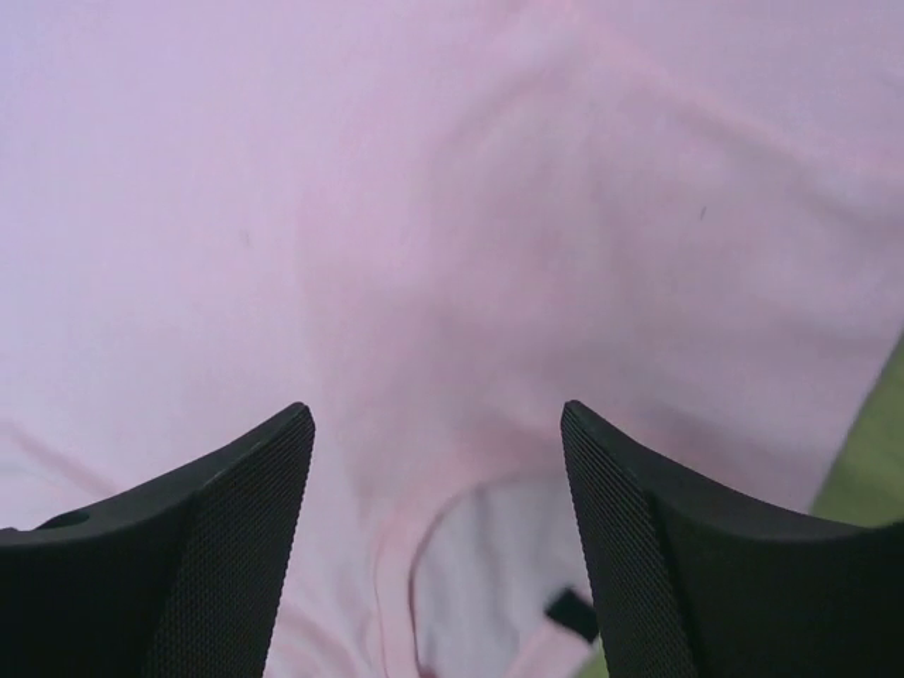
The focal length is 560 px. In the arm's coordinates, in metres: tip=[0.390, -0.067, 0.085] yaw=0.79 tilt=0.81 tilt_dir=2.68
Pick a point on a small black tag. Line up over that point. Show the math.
Small black tag: pixel (569, 610)
Where the gripper would land: (499, 372)
Error right in the picture ≈ 0.027 m
Error up in the picture ≈ -0.096 m
Picture right, in the arm's axes = (cos(yaw), sin(yaw)) = (cos(0.79), sin(0.79)) = (0.704, 0.710)
Picture up, in the arm's axes = (-sin(yaw), cos(yaw)) = (-0.710, 0.704)
Move = error right × picture right + error up × picture up = 0.027 × (0.704, 0.710) + (-0.096) × (-0.710, 0.704) = (0.087, -0.048) m
Target = tip + move = (0.390, -0.067) + (0.087, -0.048) = (0.477, -0.115) m
Length of the move = √(0.087² + (-0.048)²) = 0.099 m
Lined up before the move (within 0.02 m)? 0.099 ≥ 0.02, so no
